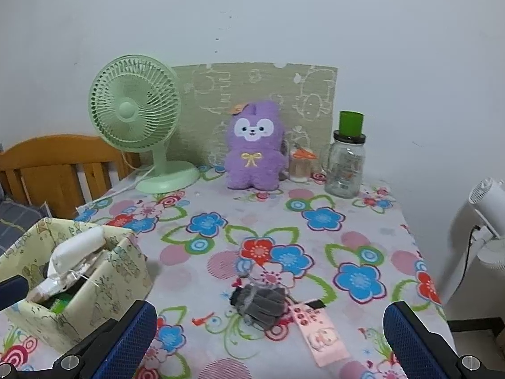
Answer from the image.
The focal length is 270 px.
1. If this photo were printed on thin paper and held up to a light, would the green fan look to the left or right of the purple plush toy when seen from the front? Return JSON.
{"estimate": "left"}
2. Taking error as where the robot ended minus where it should be, in image x increasing rightward: if it should be at the green fan but ended at the purple plush toy, is the error negative or positive? Return JSON.
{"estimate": "positive"}
